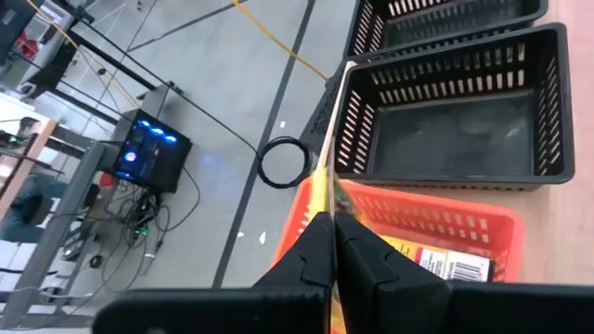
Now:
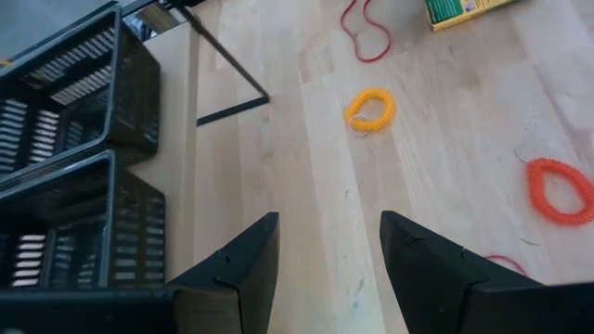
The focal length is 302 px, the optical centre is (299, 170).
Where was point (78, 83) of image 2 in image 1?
out of view
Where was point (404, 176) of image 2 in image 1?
out of view
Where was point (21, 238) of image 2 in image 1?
[366, 105]
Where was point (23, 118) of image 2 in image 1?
[370, 17]
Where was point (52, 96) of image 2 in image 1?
[390, 5]
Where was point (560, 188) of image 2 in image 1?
out of view
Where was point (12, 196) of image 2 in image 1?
[407, 59]
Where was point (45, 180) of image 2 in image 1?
[457, 46]
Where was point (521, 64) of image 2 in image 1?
out of view
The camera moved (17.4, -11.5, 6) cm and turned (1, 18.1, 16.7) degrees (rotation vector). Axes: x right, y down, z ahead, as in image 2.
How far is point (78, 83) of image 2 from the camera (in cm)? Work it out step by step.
In image 1: out of view, so can't triangulate
Depth by eye: about 27.1 cm
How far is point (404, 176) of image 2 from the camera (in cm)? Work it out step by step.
In image 1: out of view, so can't triangulate
Depth by eye: about 30.1 cm
